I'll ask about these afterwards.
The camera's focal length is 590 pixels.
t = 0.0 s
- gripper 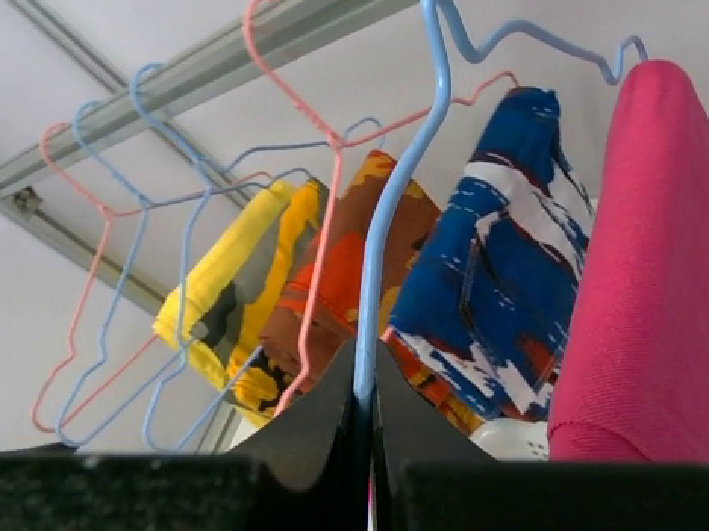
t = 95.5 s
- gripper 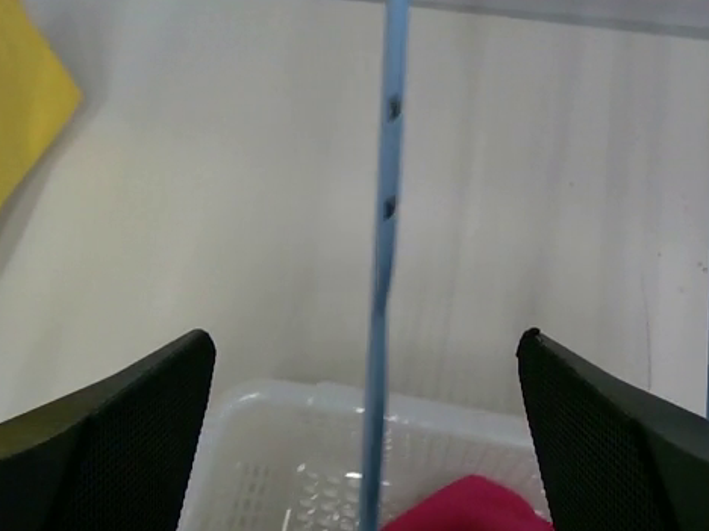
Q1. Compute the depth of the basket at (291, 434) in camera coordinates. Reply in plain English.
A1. Its depth is about 0.382 metres.

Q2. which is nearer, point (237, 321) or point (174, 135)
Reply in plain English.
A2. Point (237, 321) is nearer the lens.

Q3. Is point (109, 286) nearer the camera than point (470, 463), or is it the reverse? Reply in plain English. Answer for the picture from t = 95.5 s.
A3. point (470, 463)

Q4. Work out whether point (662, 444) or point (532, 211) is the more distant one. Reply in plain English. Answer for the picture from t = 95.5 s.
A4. Point (532, 211), it's more distant.

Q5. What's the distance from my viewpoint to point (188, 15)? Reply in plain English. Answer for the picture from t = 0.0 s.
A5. Estimated at 0.823 metres.

